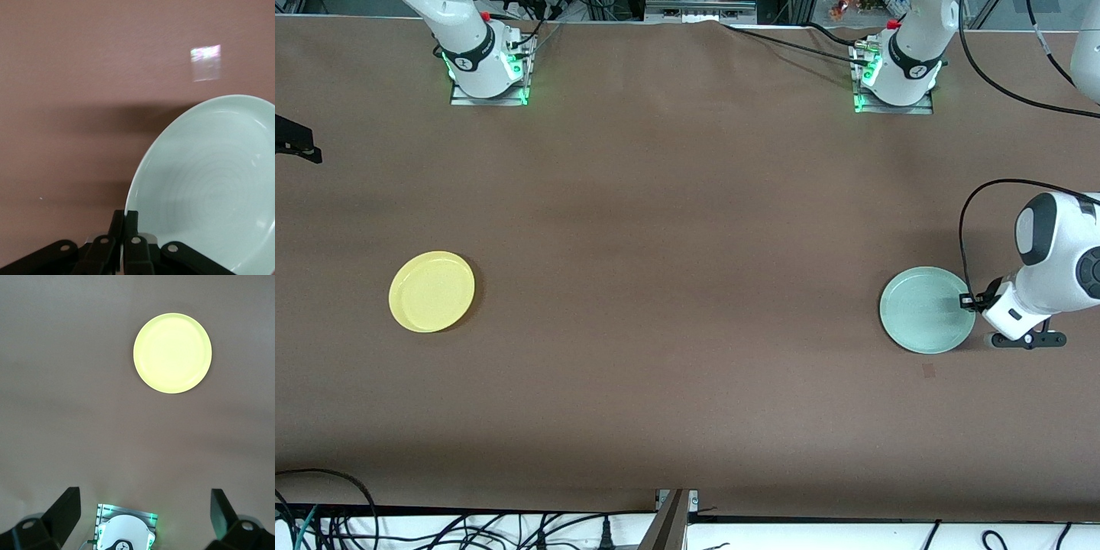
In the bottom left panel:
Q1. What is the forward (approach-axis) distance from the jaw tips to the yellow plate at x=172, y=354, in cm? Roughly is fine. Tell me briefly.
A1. The gripper's remaining advance to be level with the yellow plate at x=172, y=354 is 39 centimeters.

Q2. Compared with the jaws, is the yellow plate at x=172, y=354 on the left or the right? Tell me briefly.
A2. Compared with the jaws, the yellow plate at x=172, y=354 is off to the right.

